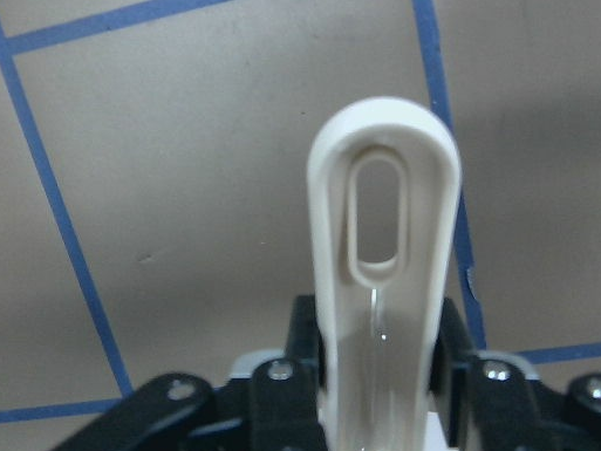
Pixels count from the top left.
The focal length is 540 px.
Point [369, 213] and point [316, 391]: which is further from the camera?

Point [369, 213]

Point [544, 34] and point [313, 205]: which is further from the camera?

Point [544, 34]

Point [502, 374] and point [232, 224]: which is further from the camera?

Point [232, 224]

